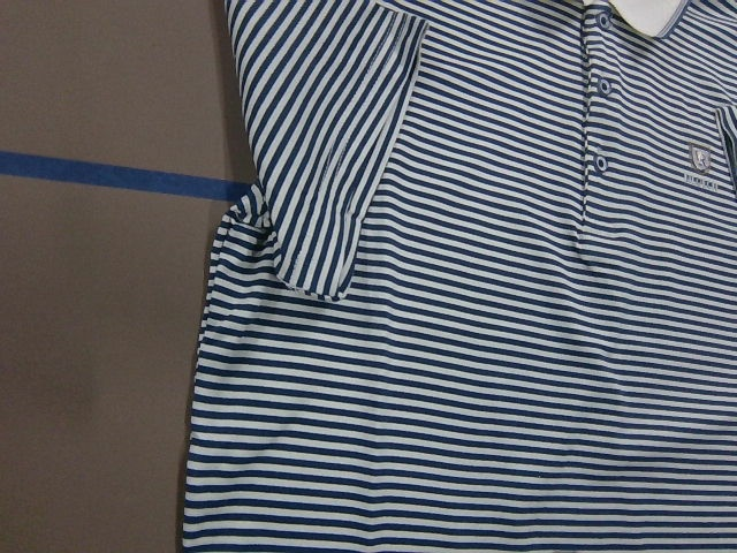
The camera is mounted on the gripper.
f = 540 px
(1) Range to pixel [118, 385]?
Solution: 9.0in or so.
(2) Need depth of pixel [73, 226] from the camera.
Solution: Its depth is about 9.1in.
(3) Say which is more distant from the camera: pixel [638, 307] or pixel [120, 164].
Solution: Farther: pixel [638, 307]
(4) Report the depth value at pixel [615, 23].
Solution: 14.1in or so.
(5) Between pixel [615, 23] and pixel [118, 385], what's the distance?
Solution: approx 14.7in
(6) Along the viewing direction, how far away is pixel [212, 347]?
Solution: Close to 9.5in.
